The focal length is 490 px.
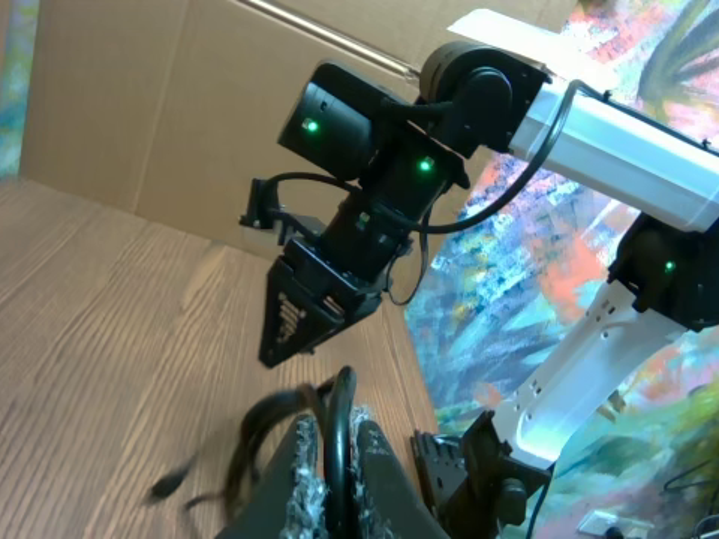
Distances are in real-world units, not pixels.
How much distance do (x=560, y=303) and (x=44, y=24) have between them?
1.134 meters

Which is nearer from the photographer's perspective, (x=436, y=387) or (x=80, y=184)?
(x=80, y=184)

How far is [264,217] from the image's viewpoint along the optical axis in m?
0.397

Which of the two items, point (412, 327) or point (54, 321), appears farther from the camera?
point (412, 327)

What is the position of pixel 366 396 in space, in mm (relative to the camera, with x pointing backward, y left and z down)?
(-748, -10, 194)

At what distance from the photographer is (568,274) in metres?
1.088

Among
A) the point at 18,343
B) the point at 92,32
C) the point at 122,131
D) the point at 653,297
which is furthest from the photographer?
the point at 122,131

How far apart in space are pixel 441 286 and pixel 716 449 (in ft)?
3.434

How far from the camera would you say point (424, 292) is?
108.3cm

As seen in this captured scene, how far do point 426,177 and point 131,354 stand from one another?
1.545ft

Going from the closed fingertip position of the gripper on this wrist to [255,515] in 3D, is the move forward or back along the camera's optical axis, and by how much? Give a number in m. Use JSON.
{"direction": "back", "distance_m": 0.037}

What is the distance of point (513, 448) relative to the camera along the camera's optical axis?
47.6 cm

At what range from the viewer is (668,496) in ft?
4.978

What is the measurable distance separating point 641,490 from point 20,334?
168.0 centimetres

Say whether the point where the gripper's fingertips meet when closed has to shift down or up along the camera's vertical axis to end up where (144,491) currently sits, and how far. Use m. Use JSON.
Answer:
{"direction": "down", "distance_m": 0.187}

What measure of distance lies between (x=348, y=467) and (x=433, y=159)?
290mm

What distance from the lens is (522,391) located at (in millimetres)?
501

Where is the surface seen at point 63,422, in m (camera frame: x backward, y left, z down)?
(-0.499, 0.310, 0.161)

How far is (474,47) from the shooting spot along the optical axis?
0.328 m

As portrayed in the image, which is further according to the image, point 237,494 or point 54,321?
point 54,321

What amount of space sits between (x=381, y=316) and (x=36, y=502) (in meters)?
0.665

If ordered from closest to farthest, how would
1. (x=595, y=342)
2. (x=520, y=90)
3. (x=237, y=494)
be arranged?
1. (x=520, y=90)
2. (x=595, y=342)
3. (x=237, y=494)

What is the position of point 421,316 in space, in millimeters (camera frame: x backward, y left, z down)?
(-1113, -141, 107)

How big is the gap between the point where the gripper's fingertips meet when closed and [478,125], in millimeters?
276

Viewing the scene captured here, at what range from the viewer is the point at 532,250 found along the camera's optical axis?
105.2cm

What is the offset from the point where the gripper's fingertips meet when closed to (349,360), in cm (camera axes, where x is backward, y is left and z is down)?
(-71.8, 1.3, 11.7)

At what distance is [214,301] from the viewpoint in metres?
0.793
